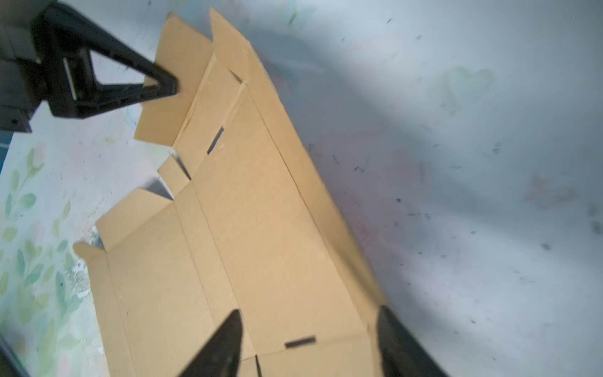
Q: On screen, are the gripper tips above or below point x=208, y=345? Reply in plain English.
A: The gripper tips appear above point x=208, y=345 in the image.
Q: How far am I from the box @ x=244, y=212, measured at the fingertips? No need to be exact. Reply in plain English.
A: It's 14 cm.
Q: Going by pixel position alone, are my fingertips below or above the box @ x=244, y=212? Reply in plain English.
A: The fingertips appear below the box @ x=244, y=212 in the picture.
